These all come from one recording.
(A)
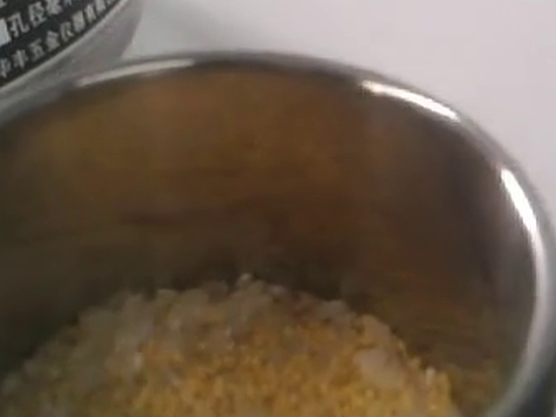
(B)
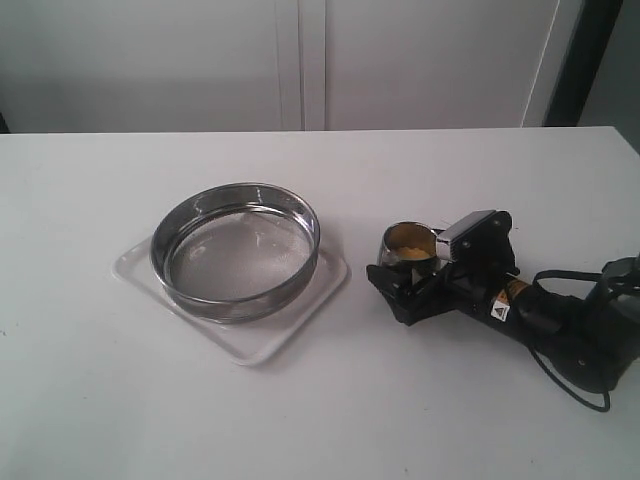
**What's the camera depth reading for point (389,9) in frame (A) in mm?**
Roughly 291 millimeters.

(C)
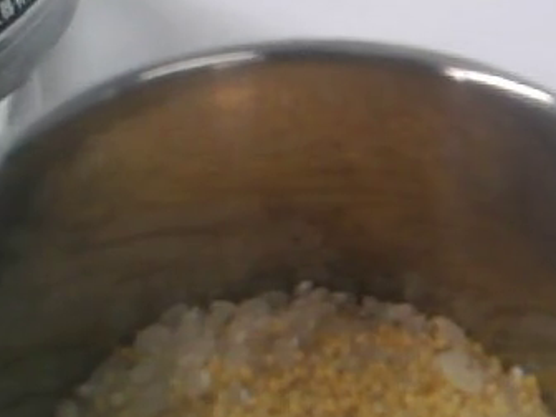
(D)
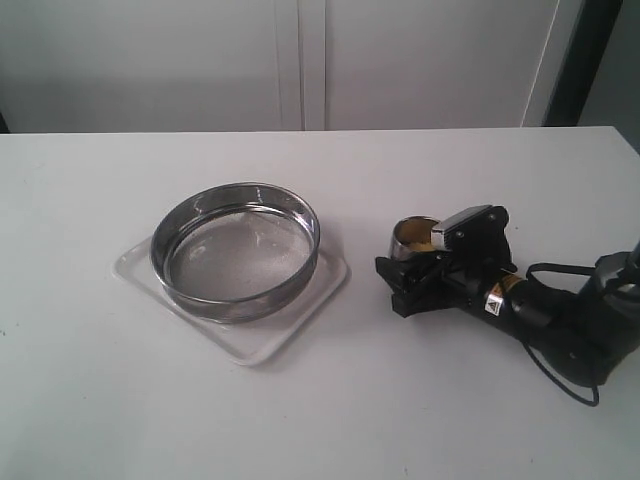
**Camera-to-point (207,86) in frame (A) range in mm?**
Close to 110 millimeters.

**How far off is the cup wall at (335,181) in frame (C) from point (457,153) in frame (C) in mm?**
Straight line: 19 millimeters.

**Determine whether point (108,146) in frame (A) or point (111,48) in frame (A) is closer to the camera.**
It's point (108,146) in frame (A).

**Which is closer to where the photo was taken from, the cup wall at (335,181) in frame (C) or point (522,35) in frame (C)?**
the cup wall at (335,181) in frame (C)

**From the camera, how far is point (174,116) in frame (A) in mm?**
111 millimeters, roughly.

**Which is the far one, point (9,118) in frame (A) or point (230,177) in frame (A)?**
The farther one is point (230,177) in frame (A).

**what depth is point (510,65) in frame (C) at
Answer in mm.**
I'd say 232 millimeters.

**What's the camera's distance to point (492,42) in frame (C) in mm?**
Roughly 240 millimeters from the viewpoint.

